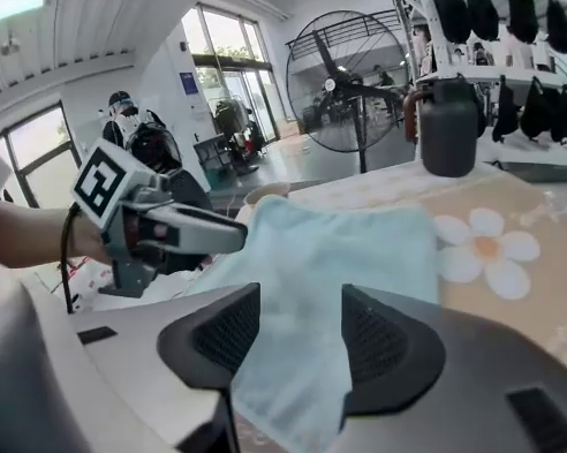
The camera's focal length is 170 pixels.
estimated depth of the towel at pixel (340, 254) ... 0.249 meters
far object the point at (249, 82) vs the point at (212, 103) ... the point at (249, 82)
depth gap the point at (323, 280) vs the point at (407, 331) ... 0.181 meters
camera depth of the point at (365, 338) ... 0.071 meters
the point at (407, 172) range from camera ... 0.370 meters
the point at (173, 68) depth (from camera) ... 2.090 meters
